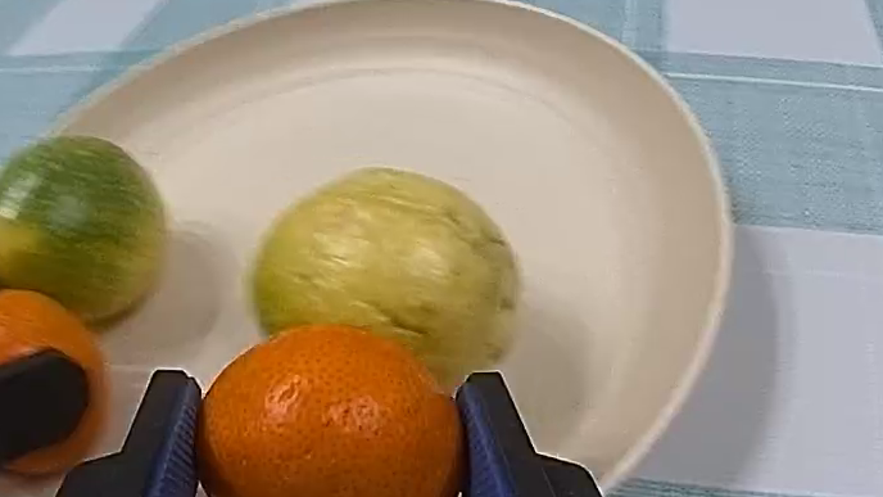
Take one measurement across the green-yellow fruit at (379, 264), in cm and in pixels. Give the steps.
True size ≈ 4.8 cm
Edges: (270, 231), (515, 306)
Apparent size = √((515 - 270)² + (306 - 231)²) = 256 px
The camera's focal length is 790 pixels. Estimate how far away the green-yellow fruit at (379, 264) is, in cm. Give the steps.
Depth = focal length · true size / apparent size = 790 · 4.8 / 256 = 14.8 cm
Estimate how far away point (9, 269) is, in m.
0.17
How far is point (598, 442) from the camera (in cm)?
13.6
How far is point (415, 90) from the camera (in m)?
0.24
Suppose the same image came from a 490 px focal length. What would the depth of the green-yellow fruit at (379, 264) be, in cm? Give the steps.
Depth = focal length · true size / apparent size = 490 · 4.8 / 256 = 9.2 cm
